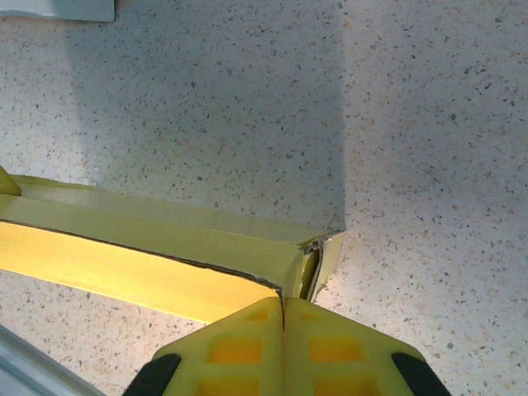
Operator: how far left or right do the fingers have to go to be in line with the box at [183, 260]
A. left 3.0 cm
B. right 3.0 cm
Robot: A
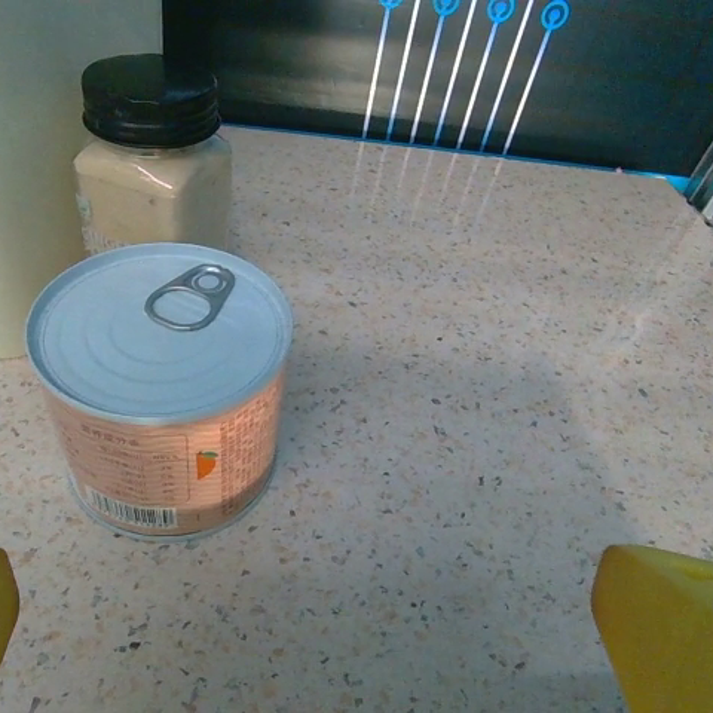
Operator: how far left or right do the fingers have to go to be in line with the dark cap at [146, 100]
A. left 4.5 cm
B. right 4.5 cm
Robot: A
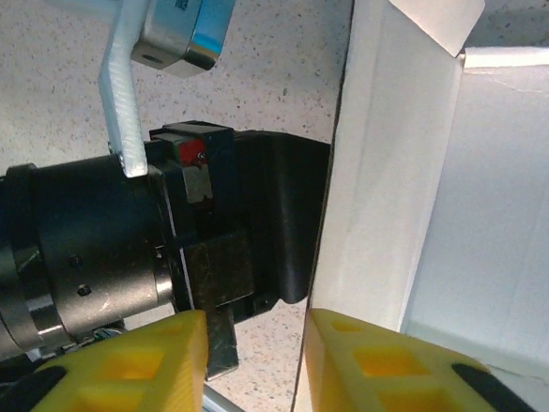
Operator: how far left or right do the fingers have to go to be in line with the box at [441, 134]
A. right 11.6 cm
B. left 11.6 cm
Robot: A
